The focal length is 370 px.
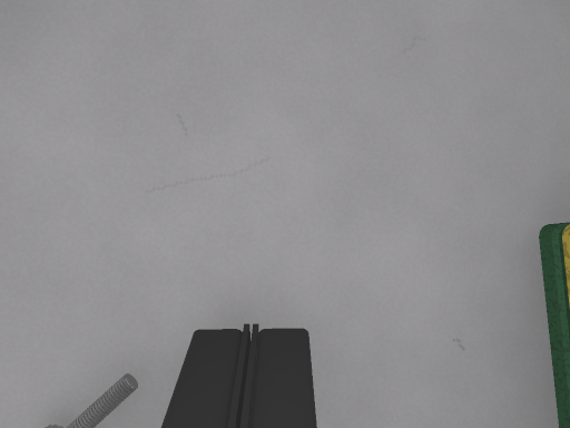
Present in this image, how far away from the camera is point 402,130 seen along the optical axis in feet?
0.317

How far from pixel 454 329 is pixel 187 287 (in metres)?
0.069

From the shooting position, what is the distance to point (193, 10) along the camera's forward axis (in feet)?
0.291

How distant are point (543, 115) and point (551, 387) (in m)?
0.075

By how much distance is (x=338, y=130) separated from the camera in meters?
0.094

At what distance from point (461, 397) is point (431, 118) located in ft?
0.239

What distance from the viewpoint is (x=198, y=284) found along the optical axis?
0.282ft

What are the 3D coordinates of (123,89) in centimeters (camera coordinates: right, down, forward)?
(-3.7, -2.8, 8.5)

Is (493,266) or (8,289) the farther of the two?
(493,266)

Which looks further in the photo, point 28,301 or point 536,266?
point 536,266

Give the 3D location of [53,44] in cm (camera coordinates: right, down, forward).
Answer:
(-5.2, -3.8, 8.3)

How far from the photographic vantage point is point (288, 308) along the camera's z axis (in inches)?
3.52

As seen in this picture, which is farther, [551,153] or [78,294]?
[551,153]

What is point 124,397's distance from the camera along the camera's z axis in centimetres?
7.7

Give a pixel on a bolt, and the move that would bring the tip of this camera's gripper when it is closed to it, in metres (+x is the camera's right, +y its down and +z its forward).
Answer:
(104, 404), offset (-0.030, 0.006, -0.004)

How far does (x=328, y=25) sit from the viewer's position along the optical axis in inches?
3.72

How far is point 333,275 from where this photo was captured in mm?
92

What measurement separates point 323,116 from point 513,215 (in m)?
0.059
